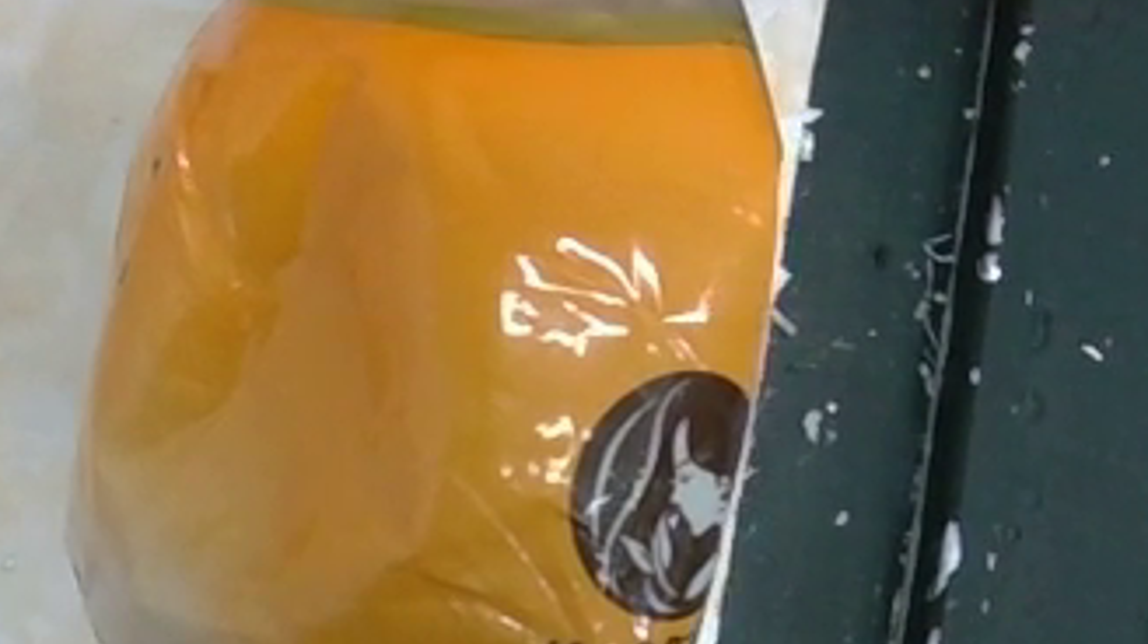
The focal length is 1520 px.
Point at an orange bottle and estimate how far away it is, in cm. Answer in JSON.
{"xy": [439, 446], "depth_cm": 7.7}
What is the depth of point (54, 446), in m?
0.288
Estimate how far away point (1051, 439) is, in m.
0.292
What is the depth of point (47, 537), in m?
0.286
